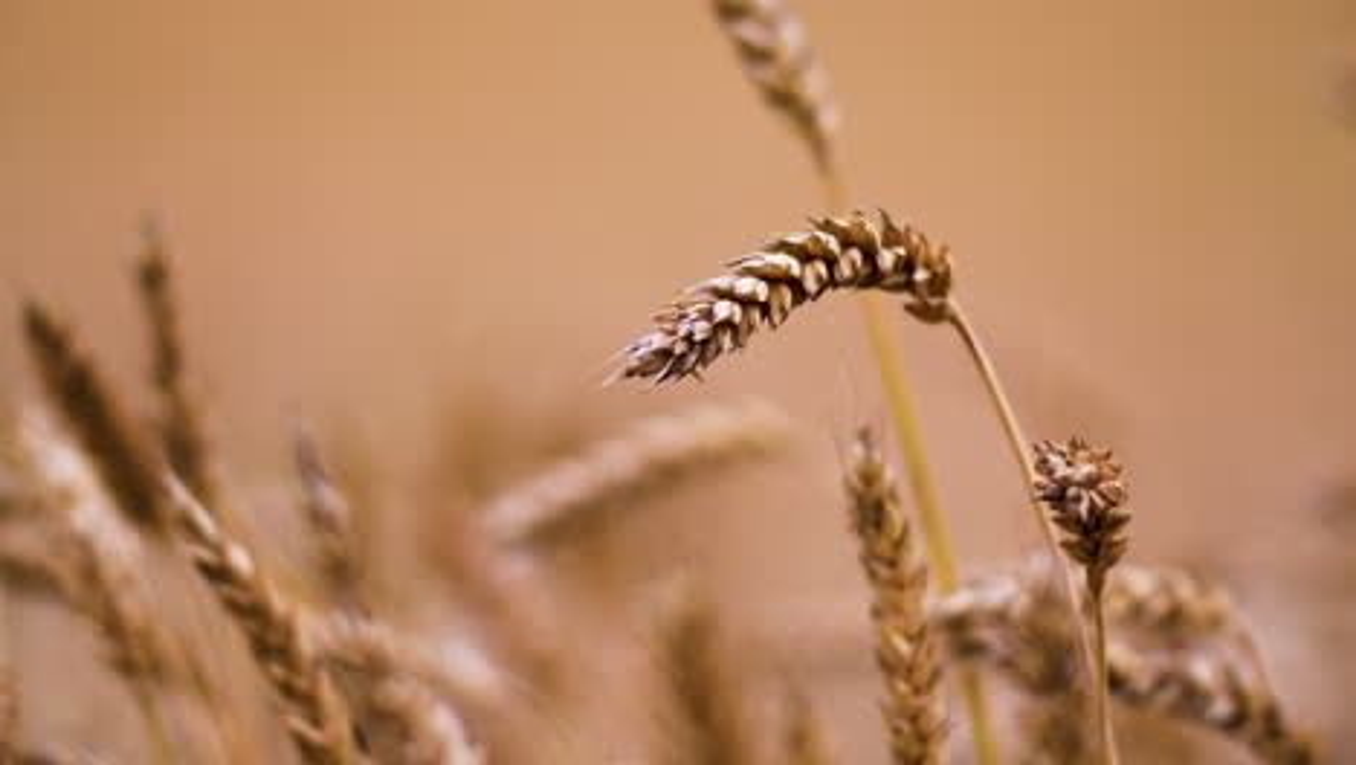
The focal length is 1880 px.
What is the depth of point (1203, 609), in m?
0.587
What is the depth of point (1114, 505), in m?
0.437
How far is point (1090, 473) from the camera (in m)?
0.434
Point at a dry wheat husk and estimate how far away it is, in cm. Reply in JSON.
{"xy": [786, 291], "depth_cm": 42.9}
